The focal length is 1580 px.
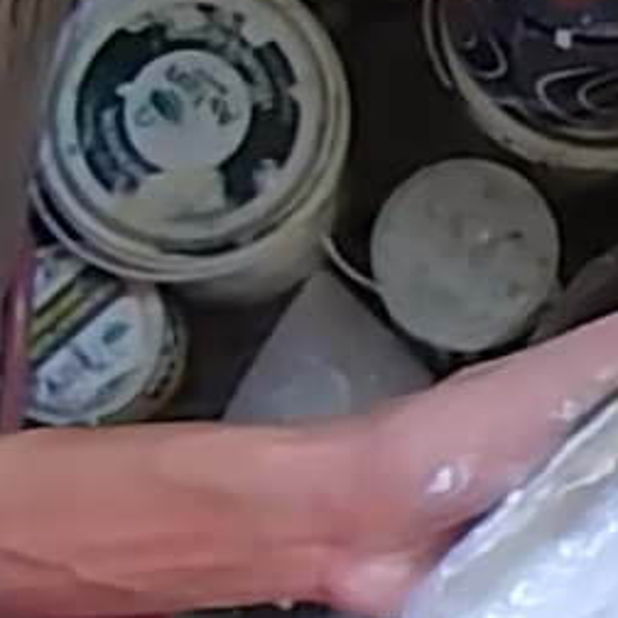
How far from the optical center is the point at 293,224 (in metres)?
0.877

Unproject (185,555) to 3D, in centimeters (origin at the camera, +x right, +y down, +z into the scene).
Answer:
(-3.4, 6.8, 44.4)

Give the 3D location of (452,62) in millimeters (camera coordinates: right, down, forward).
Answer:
(78, -134, 851)

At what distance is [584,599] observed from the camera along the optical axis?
0.450 meters

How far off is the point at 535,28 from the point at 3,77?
0.272 metres

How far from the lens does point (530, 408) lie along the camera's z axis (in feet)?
1.360

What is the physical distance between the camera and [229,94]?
88.5 cm

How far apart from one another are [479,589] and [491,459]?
0.184ft

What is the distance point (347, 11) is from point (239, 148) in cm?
23.7

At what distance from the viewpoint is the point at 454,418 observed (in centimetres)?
41.6

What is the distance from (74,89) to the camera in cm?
89.0

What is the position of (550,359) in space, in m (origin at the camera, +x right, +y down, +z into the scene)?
(0.065, 0.013, 0.421)

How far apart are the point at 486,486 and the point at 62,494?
0.386ft

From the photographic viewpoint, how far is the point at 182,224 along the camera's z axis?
879mm

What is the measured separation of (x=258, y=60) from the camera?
2.918ft

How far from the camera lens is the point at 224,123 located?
88.2 cm
